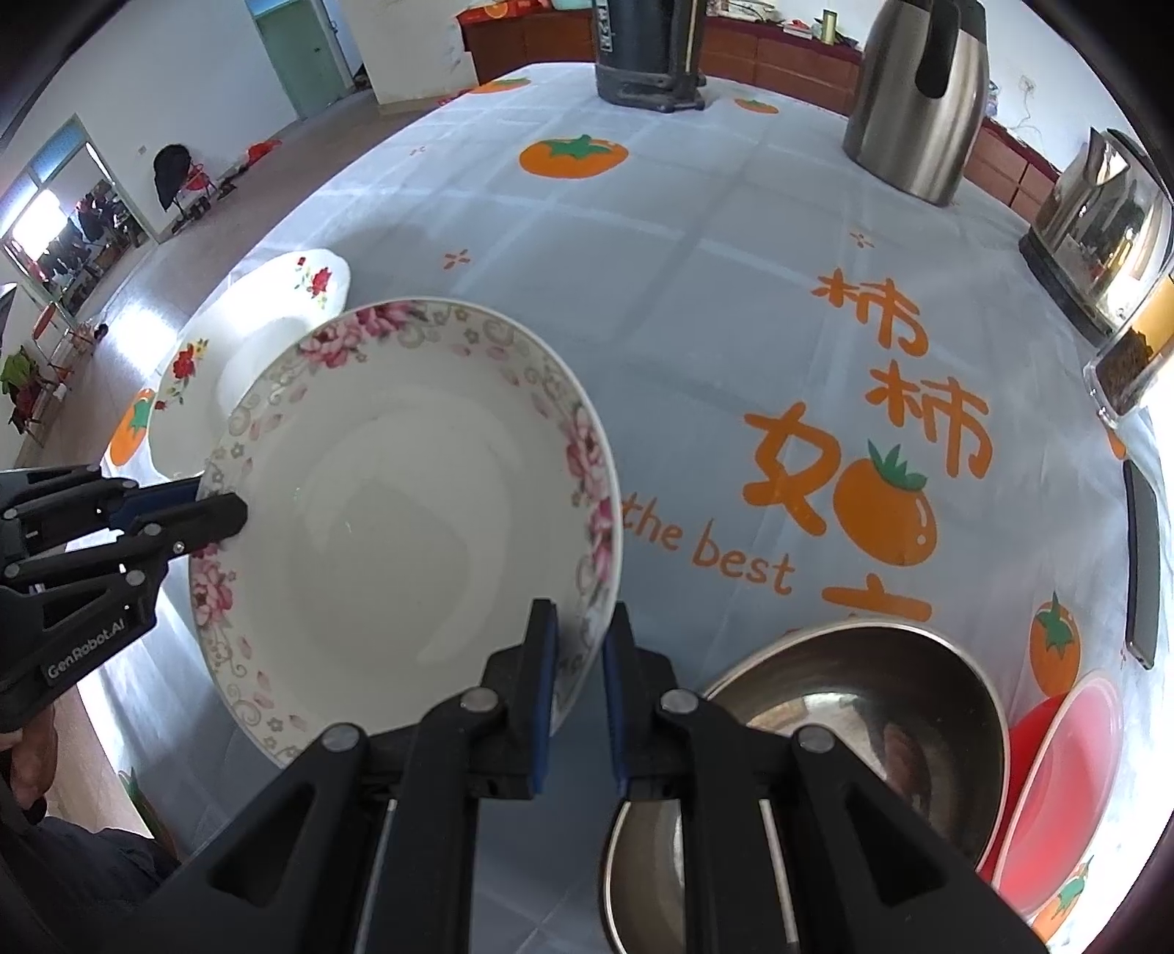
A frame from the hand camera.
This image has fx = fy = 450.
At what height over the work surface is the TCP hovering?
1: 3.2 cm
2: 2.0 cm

1

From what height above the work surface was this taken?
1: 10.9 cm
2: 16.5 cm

2

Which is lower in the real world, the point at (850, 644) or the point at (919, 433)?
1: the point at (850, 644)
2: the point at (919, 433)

2

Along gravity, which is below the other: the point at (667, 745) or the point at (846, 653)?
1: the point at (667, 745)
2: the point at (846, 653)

2

